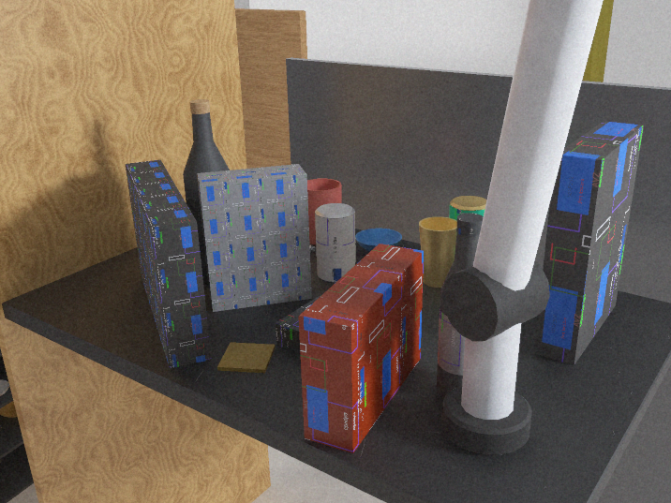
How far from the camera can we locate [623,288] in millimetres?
1322

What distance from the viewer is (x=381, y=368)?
81.9cm

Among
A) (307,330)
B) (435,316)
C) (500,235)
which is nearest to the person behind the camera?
(500,235)

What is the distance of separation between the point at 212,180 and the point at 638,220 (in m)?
0.76

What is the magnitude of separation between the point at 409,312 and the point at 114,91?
2.274 feet

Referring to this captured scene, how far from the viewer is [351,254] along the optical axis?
3.835ft

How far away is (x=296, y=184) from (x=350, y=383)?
1.300ft

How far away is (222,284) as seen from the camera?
108.0cm

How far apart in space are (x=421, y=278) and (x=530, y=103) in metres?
0.34

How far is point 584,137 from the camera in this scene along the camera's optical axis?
92.2 cm

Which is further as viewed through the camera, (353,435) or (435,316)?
(435,316)

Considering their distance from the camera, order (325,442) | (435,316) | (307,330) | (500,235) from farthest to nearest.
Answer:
(435,316), (325,442), (307,330), (500,235)

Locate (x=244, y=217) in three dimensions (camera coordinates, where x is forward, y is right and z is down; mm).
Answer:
(1048, -136, -50)

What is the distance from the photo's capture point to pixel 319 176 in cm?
166.8

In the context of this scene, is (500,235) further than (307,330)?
No

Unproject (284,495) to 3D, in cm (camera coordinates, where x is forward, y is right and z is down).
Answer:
(187.1, -13.7, 65.2)

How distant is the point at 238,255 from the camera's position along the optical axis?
1.07 metres

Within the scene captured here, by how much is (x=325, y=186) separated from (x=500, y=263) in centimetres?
71.1

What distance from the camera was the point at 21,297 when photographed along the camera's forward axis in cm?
115.6

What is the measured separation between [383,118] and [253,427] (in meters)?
0.85

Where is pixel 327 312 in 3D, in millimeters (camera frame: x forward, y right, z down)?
(745, -9, 65)

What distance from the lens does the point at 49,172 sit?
116.0 cm
